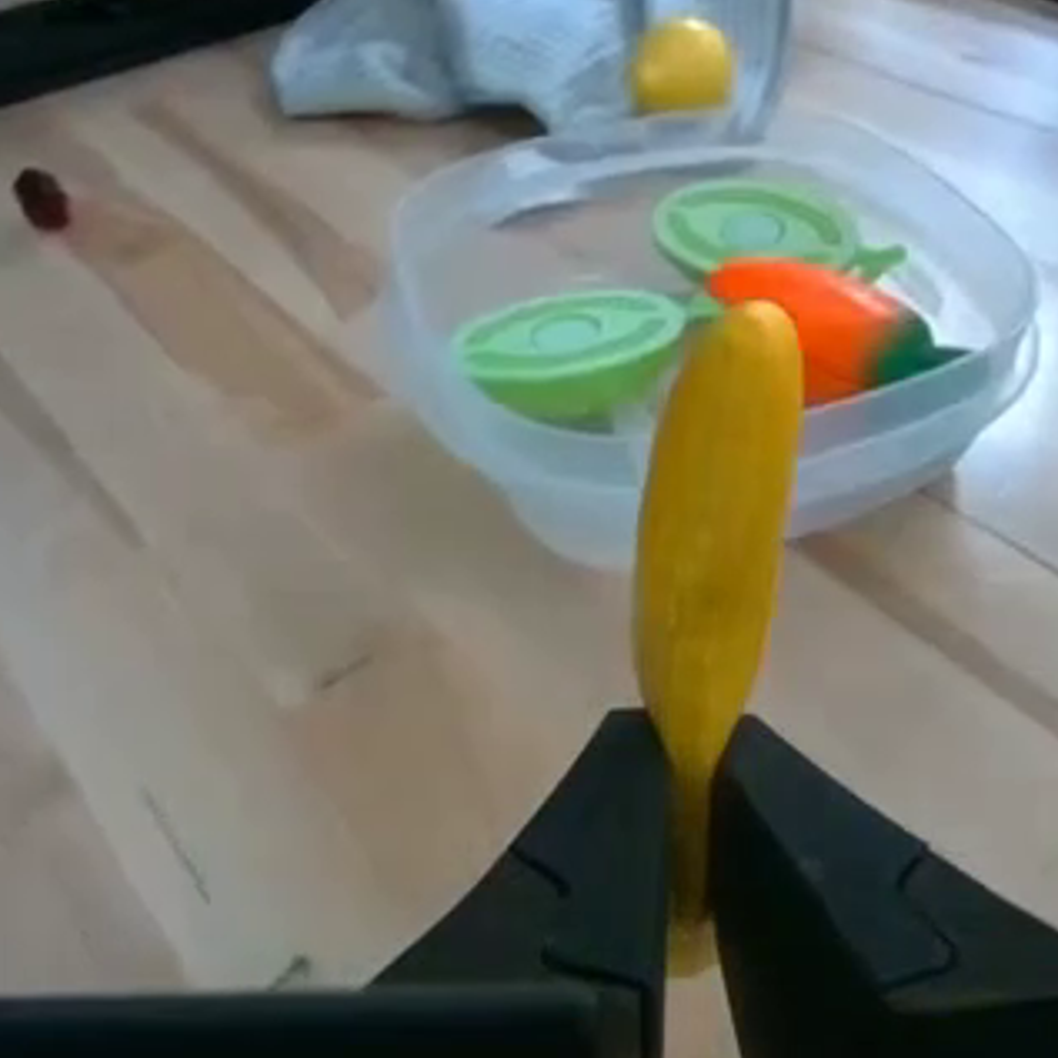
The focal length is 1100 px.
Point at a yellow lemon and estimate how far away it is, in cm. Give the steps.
Position in the image: (682, 61)
Edge pixels: (632, 65), (732, 65)
Size in the image = 732 - 632 = 100 px
Actual size ≈ 4.4 cm
Distance = focal length * actual size / size in the image = 1100 * 4.4 / 100 = 48.4 cm
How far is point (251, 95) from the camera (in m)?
0.528
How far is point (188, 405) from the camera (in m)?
0.356
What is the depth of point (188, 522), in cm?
31.6
